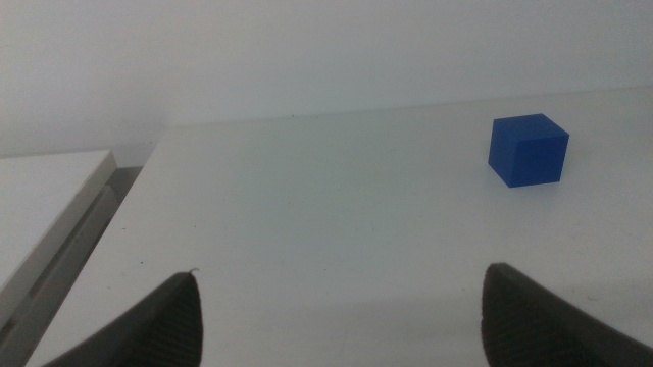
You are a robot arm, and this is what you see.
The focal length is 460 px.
Is the blue cube located at (528, 149) less than 0.8 m from the gripper's fingertips?
(a) Yes
(b) No
Answer:
a
